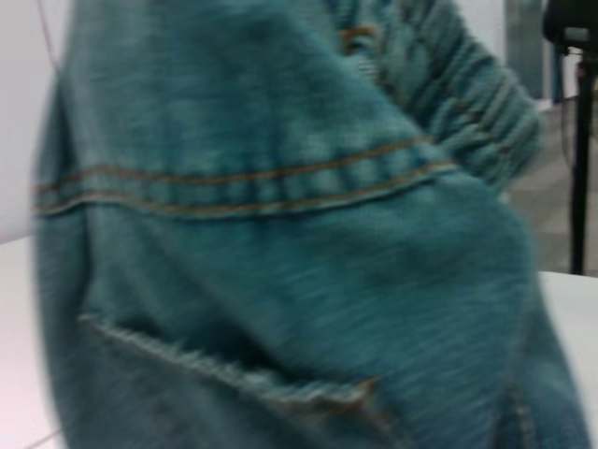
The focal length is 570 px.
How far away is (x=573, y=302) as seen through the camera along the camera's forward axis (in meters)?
0.480

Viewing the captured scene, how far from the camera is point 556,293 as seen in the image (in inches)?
19.61

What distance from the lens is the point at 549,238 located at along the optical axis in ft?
6.951

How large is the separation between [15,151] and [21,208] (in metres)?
0.091

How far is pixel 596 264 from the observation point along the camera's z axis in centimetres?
190.6

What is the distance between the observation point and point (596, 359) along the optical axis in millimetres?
395

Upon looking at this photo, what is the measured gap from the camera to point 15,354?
20.57 inches

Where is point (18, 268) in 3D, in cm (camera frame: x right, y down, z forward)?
(-37.3, 5.7, 78.3)

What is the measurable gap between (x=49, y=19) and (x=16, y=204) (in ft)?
0.962

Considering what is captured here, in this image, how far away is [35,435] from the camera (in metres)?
0.391

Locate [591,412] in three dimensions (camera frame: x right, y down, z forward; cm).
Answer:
(17.8, 11.1, 34.3)

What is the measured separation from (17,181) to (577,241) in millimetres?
1220

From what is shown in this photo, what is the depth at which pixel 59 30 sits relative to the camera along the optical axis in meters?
0.890

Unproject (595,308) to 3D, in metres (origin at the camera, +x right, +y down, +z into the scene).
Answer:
(0.245, 0.066, 0.466)

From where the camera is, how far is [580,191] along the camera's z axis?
52.59 inches
